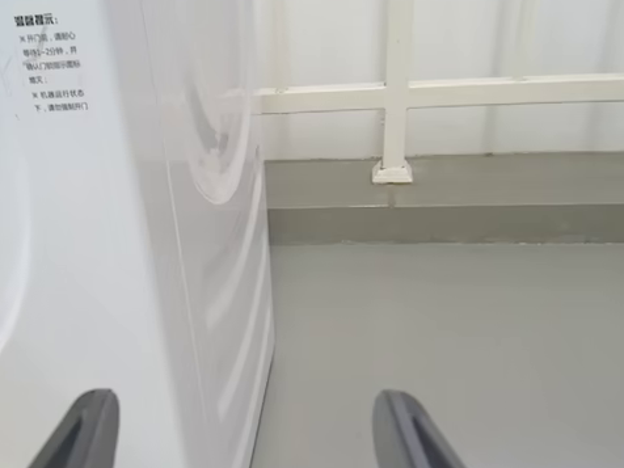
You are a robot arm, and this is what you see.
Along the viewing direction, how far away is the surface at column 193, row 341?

17.2 inches.

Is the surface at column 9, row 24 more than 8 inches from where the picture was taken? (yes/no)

Yes.

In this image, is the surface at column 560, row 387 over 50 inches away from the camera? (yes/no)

No.

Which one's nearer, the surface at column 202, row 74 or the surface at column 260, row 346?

The surface at column 202, row 74.

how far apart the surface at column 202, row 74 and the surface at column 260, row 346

14.1 inches.

